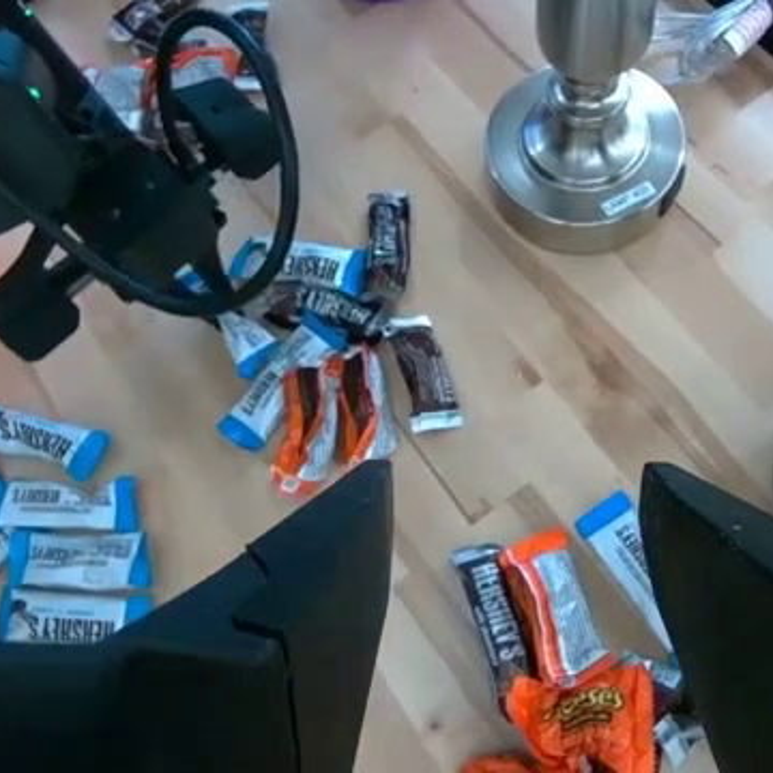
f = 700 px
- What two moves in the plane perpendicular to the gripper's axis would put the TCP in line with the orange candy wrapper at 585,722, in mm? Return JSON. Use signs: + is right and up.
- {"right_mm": 45, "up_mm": -223}
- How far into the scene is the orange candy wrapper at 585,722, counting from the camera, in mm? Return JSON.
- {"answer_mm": 344}
